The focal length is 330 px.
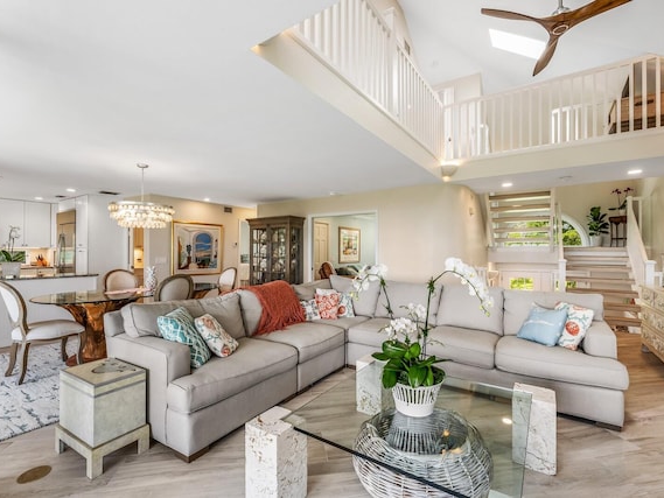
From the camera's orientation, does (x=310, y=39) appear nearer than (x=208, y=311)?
Yes

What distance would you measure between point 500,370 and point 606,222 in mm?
7155

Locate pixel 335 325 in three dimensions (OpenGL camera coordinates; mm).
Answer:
(41, -828, -3592)

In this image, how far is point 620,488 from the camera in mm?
1751

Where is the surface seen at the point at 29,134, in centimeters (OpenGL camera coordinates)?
(-255, 97, -288)

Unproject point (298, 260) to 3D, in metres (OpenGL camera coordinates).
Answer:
(-0.62, -0.22, -6.22)

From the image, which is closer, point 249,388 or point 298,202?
point 249,388

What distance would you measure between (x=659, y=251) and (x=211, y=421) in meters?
6.72

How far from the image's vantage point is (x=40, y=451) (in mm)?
2157

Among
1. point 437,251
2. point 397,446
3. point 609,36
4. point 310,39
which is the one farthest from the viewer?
point 437,251

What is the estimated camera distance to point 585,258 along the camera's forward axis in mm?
6436

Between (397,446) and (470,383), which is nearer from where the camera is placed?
(397,446)

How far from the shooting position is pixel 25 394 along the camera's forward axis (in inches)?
115

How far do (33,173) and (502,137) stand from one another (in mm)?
6120

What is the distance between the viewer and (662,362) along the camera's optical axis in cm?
353

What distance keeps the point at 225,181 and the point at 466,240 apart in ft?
12.7

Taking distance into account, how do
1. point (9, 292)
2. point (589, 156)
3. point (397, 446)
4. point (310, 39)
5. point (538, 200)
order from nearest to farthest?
point (397, 446) < point (310, 39) < point (9, 292) < point (589, 156) < point (538, 200)

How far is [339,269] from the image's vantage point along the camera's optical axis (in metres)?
8.12

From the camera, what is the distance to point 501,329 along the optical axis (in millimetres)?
3233

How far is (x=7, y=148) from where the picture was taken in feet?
10.8

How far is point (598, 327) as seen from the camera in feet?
8.86

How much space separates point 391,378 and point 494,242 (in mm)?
6192

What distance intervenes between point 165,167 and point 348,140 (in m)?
2.29
